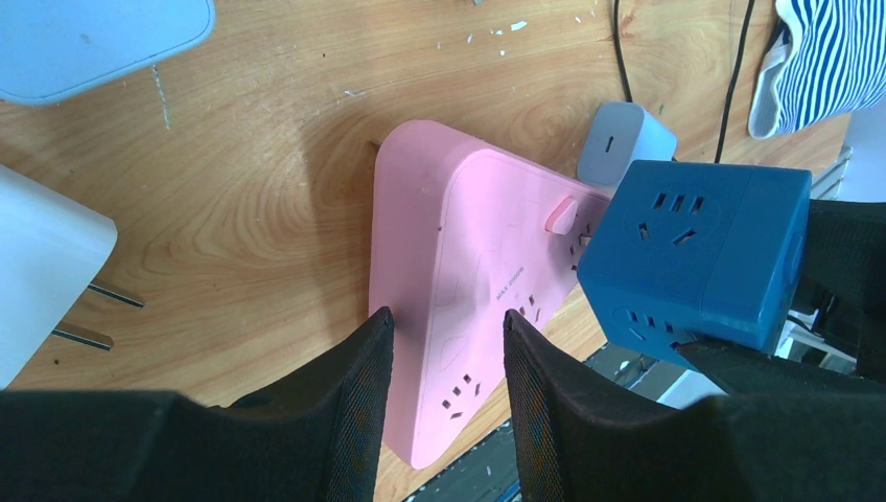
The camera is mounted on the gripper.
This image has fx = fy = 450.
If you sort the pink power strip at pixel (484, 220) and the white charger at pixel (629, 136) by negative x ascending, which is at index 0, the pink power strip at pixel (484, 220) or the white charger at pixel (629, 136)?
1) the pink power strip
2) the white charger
2) the white charger
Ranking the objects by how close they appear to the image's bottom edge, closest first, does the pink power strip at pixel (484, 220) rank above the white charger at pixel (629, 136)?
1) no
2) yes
2) yes
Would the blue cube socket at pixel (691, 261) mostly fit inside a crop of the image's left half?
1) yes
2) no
2) no
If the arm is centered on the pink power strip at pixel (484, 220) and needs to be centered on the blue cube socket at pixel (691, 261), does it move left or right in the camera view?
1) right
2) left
1) right
